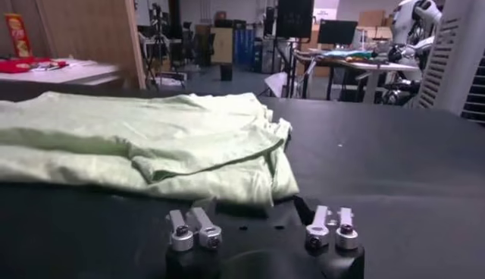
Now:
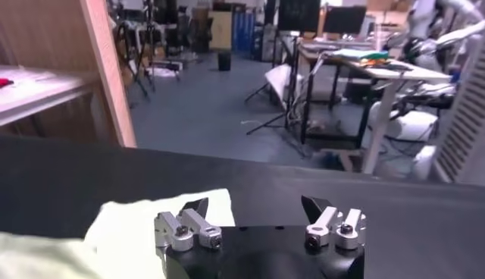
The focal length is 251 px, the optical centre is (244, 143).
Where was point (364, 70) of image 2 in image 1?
[349, 64]
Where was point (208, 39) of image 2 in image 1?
[210, 53]
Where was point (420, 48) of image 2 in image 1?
[401, 52]
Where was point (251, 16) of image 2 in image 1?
[251, 31]
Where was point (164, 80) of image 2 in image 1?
[170, 88]
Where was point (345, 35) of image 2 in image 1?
[337, 45]
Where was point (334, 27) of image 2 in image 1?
[328, 39]
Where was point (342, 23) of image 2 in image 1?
[334, 34]
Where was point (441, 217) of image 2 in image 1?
[374, 112]
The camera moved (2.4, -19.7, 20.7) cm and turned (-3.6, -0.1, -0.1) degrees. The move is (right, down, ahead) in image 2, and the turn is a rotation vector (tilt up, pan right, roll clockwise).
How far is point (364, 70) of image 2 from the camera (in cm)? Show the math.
Same point in image 1: (349, 64)
Lens distortion: small
Without the rotation = (349, 64) rotated by (3.6, 0.1, 0.1) degrees = (352, 46)
Disparity in y = 46 - 70 = -24 px
Pixels from centre = 46 - 143 = -97 px
Depth = (focal length * move down - pixels from centre * move ahead) / disparity = (251 * (-19.7) - (-97) * 20.7) / (-24) = (-4944.7 - (-2007.9)) / (-24) = -2936.8 / (-24) = 122.4 cm
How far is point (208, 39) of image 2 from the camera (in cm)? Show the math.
Same point in image 1: (210, 53)
Lens distortion: small
Without the rotation = (210, 53) rotated by (3.6, 0.1, 0.1) degrees = (210, 35)
Disparity in y = 35 - 39 = -4 px, too small to triangulate
Depth ≈ 691.3 cm
